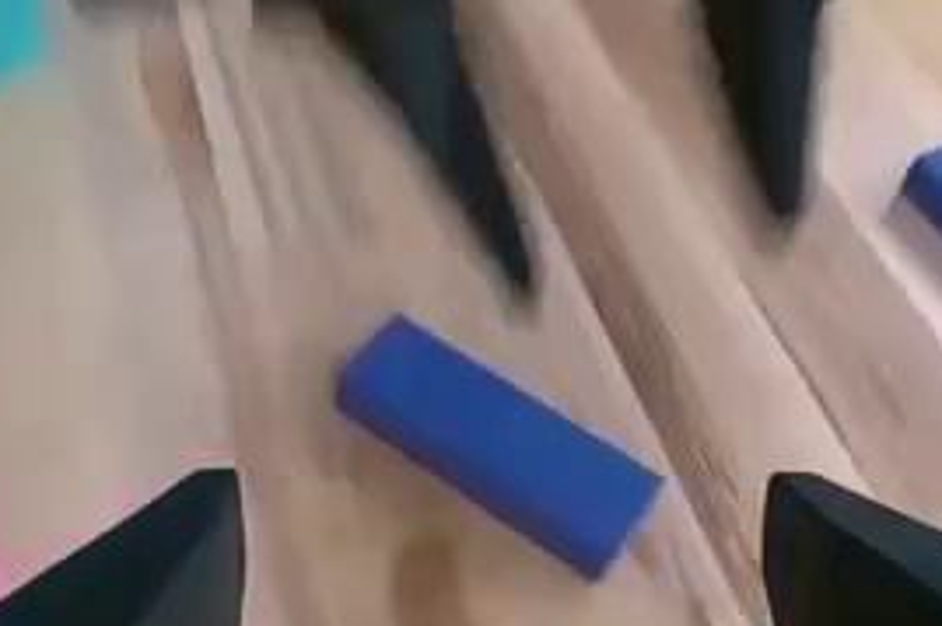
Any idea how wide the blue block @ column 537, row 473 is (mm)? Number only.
26
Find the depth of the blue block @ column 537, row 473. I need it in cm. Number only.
24.7
